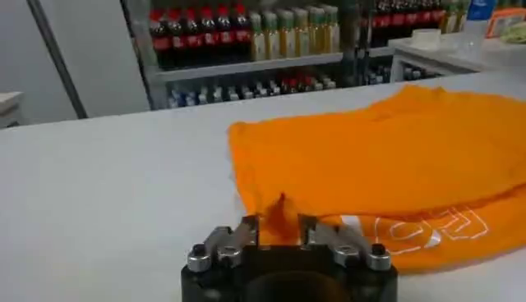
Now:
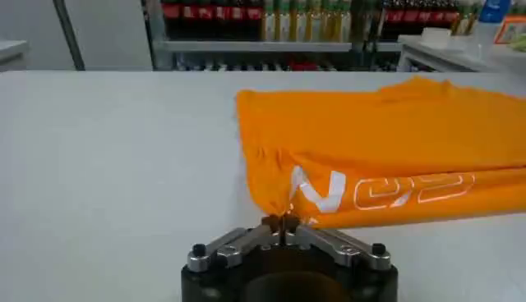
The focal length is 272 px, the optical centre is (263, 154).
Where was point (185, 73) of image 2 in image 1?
[178, 110]
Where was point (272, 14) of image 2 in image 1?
[260, 34]
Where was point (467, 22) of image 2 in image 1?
[455, 18]
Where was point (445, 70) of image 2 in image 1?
[440, 70]
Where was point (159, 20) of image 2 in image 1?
[151, 52]
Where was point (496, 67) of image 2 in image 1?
[492, 64]
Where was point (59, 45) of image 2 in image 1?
[57, 86]
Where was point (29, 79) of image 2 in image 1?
[25, 134]
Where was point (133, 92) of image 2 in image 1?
[128, 137]
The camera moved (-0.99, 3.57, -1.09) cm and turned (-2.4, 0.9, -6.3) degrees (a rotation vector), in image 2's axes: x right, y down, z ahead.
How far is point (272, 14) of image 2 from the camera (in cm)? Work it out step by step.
In image 1: (260, 34)
Lens distortion: small
Without the rotation = (260, 34) rotated by (2.4, -0.9, 6.3) degrees = (270, 20)
Parallax in y = 20 − 14 = 6 px, too small to triangulate
Estimated depth ≈ 122.9 cm
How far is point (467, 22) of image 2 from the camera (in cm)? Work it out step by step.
In image 1: (455, 18)
Lens distortion: small
Without the rotation = (455, 18) rotated by (2.4, -0.9, 6.3) degrees = (467, 27)
Parallax in y = 27 − 22 = 5 px, too small to triangulate
Estimated depth ≈ 134.7 cm
